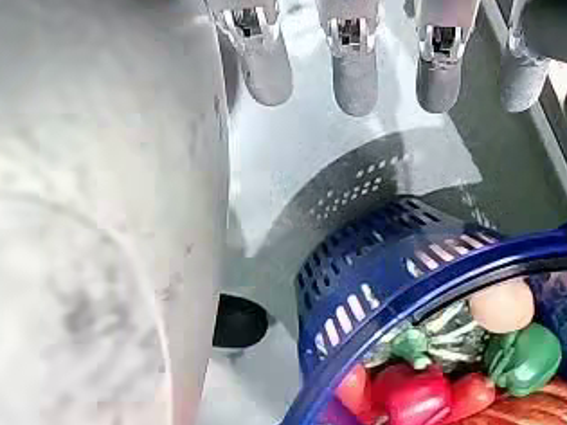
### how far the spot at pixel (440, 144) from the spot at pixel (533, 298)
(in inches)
That's roughly 9.9 inches.

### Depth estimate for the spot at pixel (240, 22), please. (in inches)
5.8 inches, roughly.

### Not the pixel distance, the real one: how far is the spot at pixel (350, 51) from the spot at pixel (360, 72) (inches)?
Looks like 0.5 inches.

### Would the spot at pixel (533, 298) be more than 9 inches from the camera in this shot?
Yes.

